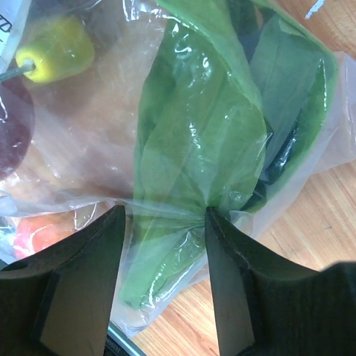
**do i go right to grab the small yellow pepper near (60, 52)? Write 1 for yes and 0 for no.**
0

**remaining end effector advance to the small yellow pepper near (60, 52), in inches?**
1.6 inches

